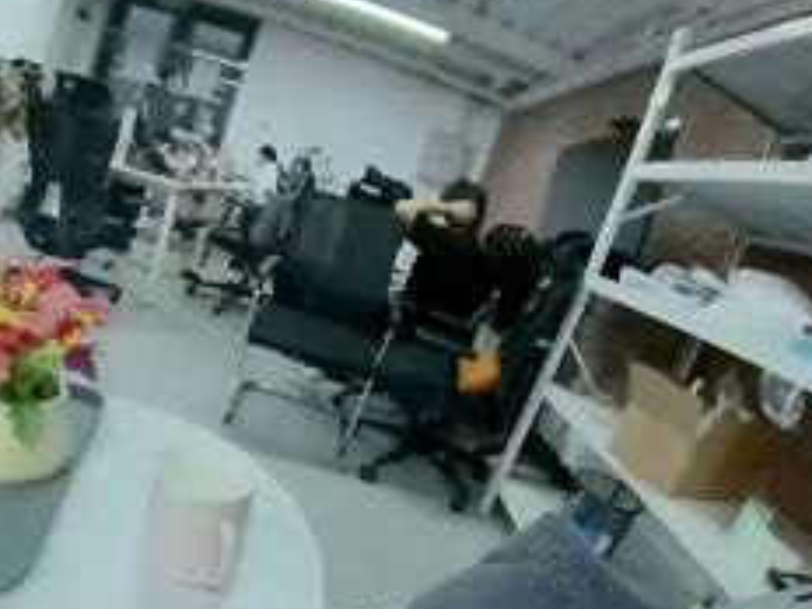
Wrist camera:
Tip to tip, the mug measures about 4.1 inches.
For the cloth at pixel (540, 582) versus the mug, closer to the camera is the cloth.
